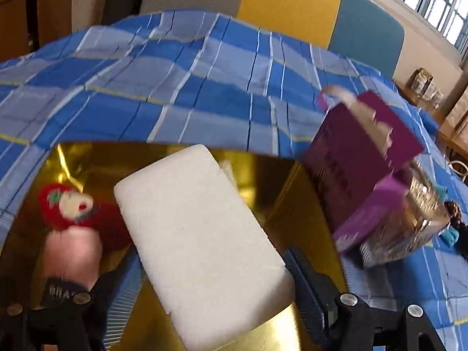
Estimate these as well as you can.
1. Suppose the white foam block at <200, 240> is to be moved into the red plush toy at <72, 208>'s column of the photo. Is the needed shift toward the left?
yes
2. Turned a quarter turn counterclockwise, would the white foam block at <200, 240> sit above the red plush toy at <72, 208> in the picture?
yes
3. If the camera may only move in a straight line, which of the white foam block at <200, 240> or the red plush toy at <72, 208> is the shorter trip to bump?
the white foam block
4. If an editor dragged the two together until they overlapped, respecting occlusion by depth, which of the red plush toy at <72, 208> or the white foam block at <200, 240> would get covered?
the red plush toy
